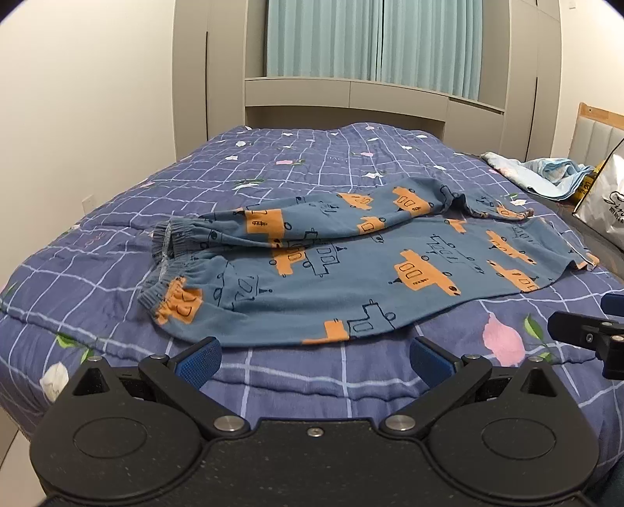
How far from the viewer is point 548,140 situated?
157.6 cm

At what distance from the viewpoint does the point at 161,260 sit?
0.926 ft

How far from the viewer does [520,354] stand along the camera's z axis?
17.9 cm

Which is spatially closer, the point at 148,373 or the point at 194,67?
the point at 148,373

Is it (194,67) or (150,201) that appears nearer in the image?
(150,201)

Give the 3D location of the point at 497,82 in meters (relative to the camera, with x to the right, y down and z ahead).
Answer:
(1.357, -1.416, 1.539)

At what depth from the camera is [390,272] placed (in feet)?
0.977

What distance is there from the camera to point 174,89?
1.570m

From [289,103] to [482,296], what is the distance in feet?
5.996

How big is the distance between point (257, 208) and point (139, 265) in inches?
7.33

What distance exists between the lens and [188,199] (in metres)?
0.464

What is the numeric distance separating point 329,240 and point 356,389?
0.680ft

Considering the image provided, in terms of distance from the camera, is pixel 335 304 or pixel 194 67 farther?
pixel 194 67

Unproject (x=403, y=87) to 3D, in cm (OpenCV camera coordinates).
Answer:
(55.9, -117.7, 155.7)

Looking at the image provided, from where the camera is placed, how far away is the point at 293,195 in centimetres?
48.8

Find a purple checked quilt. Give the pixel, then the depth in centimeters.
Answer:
(117,218), 39.6 centimeters

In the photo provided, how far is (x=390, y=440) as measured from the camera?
0.178 ft

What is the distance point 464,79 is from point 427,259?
2413mm

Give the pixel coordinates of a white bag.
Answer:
(605, 194)
